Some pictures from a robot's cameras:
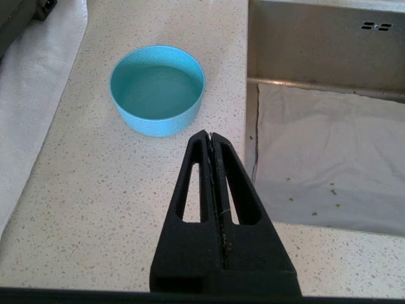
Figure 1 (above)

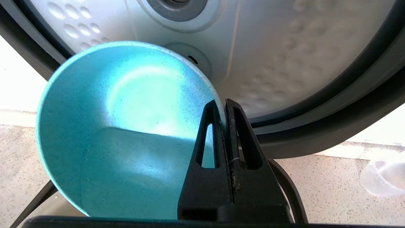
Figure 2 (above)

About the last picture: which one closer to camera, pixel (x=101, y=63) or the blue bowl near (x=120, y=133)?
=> Pixel (x=101, y=63).
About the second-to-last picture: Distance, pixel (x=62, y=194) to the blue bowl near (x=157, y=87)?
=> Approx. 7.1 in.
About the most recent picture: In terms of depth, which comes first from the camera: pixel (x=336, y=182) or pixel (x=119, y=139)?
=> Pixel (x=119, y=139).
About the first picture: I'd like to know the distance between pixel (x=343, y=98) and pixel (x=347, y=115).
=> Approx. 1.5 in.
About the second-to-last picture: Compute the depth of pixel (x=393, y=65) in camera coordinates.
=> Approx. 18.8 in.
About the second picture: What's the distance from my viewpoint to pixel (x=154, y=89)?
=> Approx. 6.6 in.
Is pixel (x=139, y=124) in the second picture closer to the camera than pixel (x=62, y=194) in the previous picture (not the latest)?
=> Yes.
